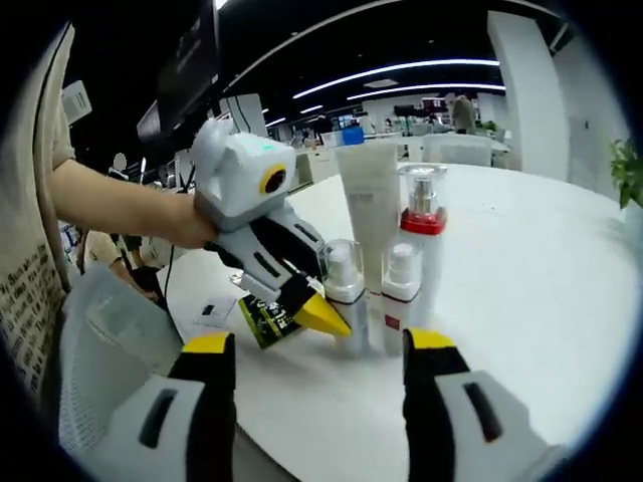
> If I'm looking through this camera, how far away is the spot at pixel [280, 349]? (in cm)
21.5 cm
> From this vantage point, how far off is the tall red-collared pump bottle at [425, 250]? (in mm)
148 mm
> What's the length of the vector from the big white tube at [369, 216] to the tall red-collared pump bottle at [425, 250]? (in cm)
6.1 cm
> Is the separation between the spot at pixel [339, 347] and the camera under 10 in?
yes
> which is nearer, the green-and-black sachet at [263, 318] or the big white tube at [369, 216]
the big white tube
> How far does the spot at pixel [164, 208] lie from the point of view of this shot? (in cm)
15.5 cm
